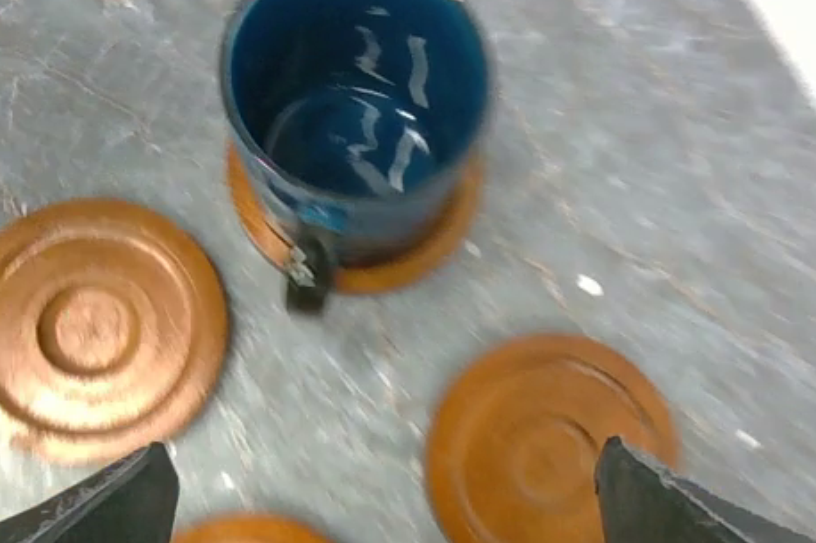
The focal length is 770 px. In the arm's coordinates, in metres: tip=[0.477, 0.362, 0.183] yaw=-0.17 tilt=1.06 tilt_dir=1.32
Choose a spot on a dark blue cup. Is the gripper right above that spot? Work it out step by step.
Dark blue cup: at (351, 52)
Spot straight below the gripper: (336, 484)
Error right in the picture ≈ 0.002 m
Error up in the picture ≈ 0.163 m
Picture right, in the arm's axes = (cos(yaw), sin(yaw)) = (cos(-0.17), sin(-0.17)) = (0.986, -0.169)
Picture up, in the arm's axes = (-sin(yaw), cos(yaw)) = (0.169, 0.986)
Move = error right × picture right + error up × picture up = 0.002 × (0.986, -0.169) + 0.163 × (0.169, 0.986) = (0.030, 0.160) m
Target = tip + move = (0.477, 0.362) + (0.030, 0.160) = (0.507, 0.522) m
Distance to move = √(0.030² + 0.160²) = 0.163 m
Lined up (within 0.02 m)? 0.163 ≥ 0.02, so no
